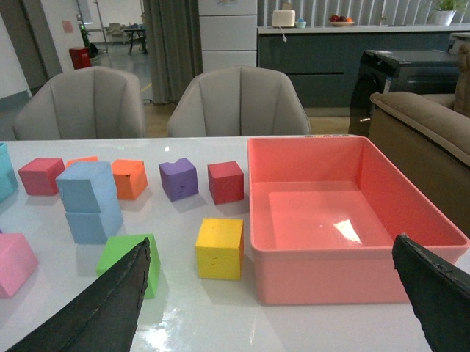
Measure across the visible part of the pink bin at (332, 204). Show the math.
Real span ≈ 29.2 cm
Edge pixels: (251, 221), (446, 217)
Apparent span = sqrt((446 - 251)^2 + (221 - 217)^2) = 195 px
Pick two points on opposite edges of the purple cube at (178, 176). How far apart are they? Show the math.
Real span ≈ 7.3 cm
Edge pixels: (175, 162), (184, 197)
Apparent span = sqrt((184 - 175)^2 + (197 - 162)^2) = 36 px
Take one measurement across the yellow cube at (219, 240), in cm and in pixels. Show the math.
Real span ≈ 8.5 cm
Edge pixels: (219, 218), (219, 279)
Apparent span = 279 - 218 = 61 px
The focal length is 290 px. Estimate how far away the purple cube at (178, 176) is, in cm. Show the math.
Distance = focal length * real span / apparent span = 290 * 7.3 / 36 = 58.8 cm
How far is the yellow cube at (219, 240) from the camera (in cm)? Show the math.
Distance = focal length * real span / apparent span = 290 * 8.5 / 61 = 40.4 cm
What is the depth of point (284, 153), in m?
0.62
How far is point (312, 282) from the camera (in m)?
0.35
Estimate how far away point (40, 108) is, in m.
1.02
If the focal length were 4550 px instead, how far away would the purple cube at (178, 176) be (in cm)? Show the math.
Distance = focal length * real span / apparent span = 4550 * 7.3 / 36 = 922.6 cm
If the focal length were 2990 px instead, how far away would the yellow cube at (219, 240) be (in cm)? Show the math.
Distance = focal length * real span / apparent span = 2990 * 8.5 / 61 = 416.6 cm
